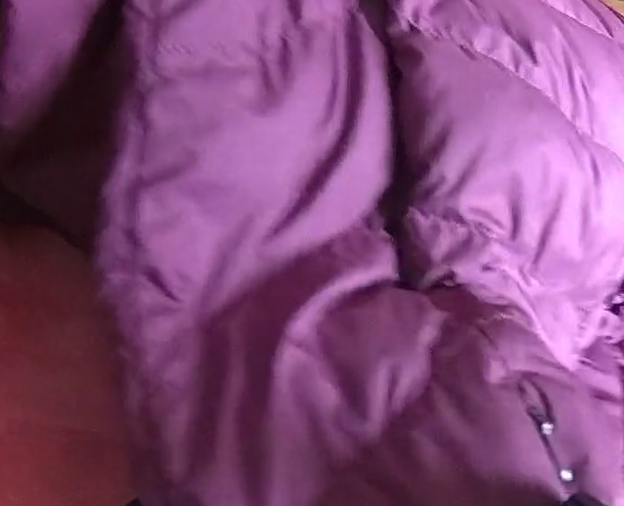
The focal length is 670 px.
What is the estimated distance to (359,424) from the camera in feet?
0.448

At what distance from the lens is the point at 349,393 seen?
140 millimetres

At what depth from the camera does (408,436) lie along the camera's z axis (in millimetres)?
133

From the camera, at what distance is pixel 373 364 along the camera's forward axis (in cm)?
14.2

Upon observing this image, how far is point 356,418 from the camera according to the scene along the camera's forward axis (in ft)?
0.450
